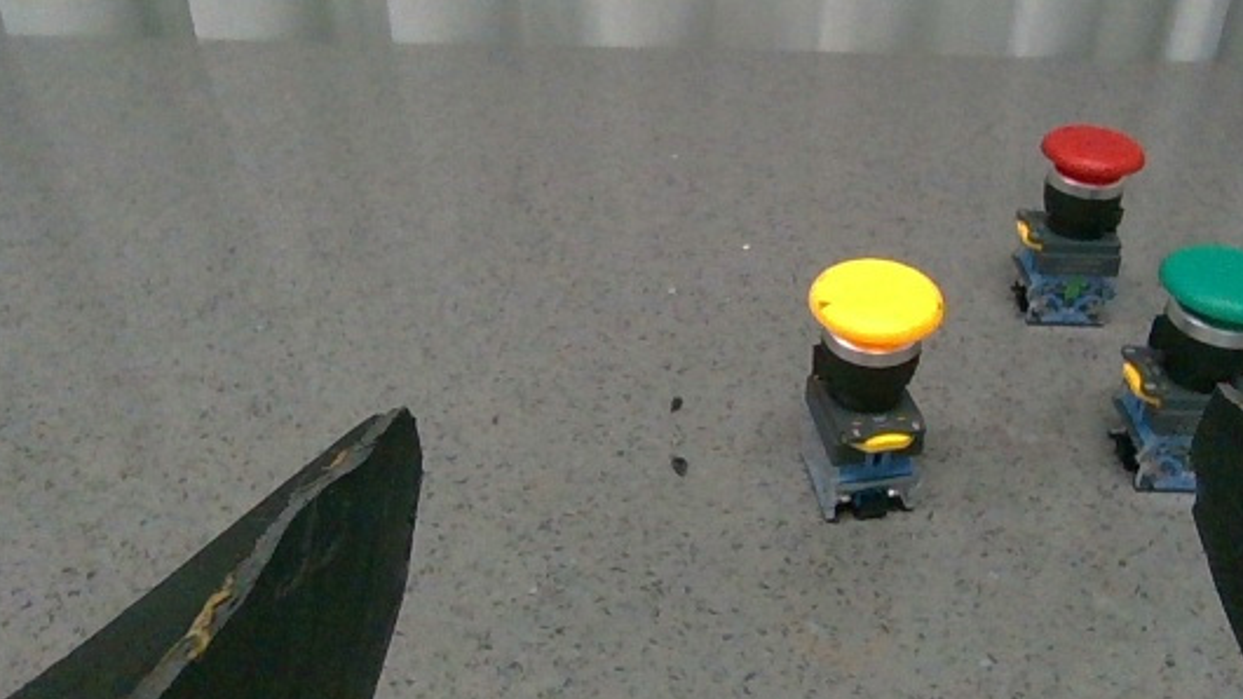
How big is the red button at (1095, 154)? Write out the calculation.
True size ~ 3.5 cm
Endpoints: (1047, 154), (1143, 154)
Apparent size = 1143 - 1047 = 96 px
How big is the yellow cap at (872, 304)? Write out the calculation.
True size ~ 3.8 cm
Endpoints: (810, 304), (943, 304)
Apparent size = 943 - 810 = 133 px
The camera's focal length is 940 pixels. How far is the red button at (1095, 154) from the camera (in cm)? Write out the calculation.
Distance from the camera = focal length * true size / apparent size = 940 * 3.5 / 96 = 34.3 cm
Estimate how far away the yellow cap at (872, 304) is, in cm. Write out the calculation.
Distance from the camera = focal length * true size / apparent size = 940 * 3.8 / 133 = 26.9 cm
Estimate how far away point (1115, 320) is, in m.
0.393
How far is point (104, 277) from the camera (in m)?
0.411
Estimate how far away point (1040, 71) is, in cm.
67.5
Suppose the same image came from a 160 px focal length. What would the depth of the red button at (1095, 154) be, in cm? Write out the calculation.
Distance from the camera = focal length * true size / apparent size = 160 * 3.5 / 96 = 5.8 cm
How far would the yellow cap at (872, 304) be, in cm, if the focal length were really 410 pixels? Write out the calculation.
Distance from the camera = focal length * true size / apparent size = 410 * 3.8 / 133 = 11.7 cm
